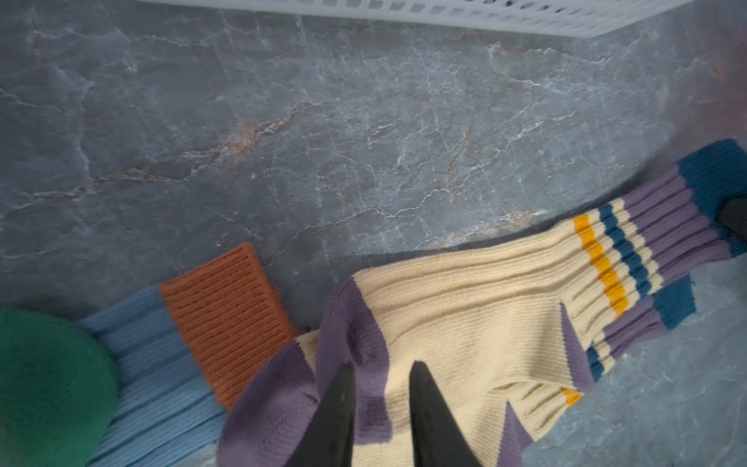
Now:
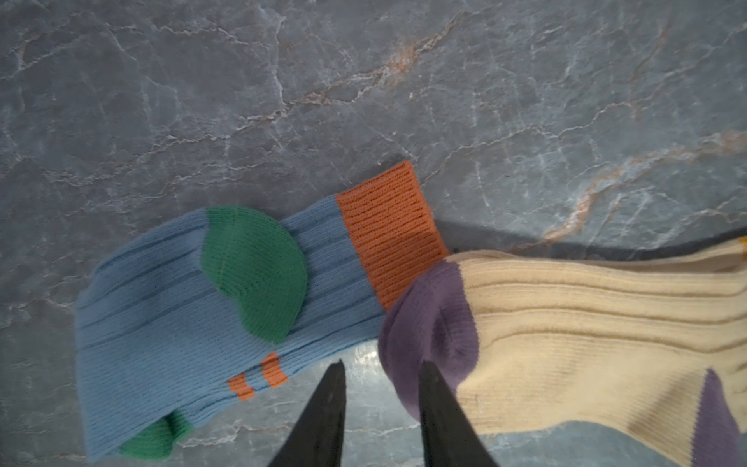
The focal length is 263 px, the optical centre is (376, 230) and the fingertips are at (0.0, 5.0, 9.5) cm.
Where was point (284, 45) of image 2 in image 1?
[92, 113]
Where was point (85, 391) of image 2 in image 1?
out of view
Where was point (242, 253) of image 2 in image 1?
[4, 378]
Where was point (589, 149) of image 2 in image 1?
[421, 226]
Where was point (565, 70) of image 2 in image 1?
[397, 160]
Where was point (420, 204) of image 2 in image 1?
[262, 288]
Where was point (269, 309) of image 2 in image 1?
[50, 444]
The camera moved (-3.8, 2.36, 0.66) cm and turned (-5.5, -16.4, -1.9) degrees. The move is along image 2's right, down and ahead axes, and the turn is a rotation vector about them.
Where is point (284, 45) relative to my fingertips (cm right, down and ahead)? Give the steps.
Match in image 1: (92, 113)
Lens distortion: small
Corrected for the turn = (92, 113) rotated by (5.5, 16.4, 1.9) degrees = (215, 104)
Shift in x = 215 − 284 = -69 px
Pixels from centre = 215 − 376 = -161 px
Depth = (focal length × move right − pixels from centre × move ahead) ÷ shift = (263 × (-3.8) − (-161) × 0.66) ÷ (-69) = (-999.4 − (-106.26)) ÷ (-69) = -893.14 ÷ (-69) = 12.9 cm
Right of the camera ≈ -4.6 cm
Down from the camera ≈ -8.5 cm
Offset = (right, down, depth) − fingertips = (-4.6, -8.5, 12.9) − (0.0, 5.0, 9.5) = (-4.6, -13.5, 3.4) cm
Would closing now pinch that exact spot? no
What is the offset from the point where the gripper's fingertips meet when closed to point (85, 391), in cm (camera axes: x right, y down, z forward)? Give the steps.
Match in image 1: out of view, so can't triangulate
Depth by eye ≈ 12.2 cm
Right of the camera ≈ -13.6 cm
Down from the camera ≈ 7.0 cm
Offset = (right, down, depth) − fingertips = (-13.6, 7.0, 12.2) − (0.0, 5.0, 9.5) = (-13.6, 2.0, 2.7) cm
Would closing now pinch that exact spot? no
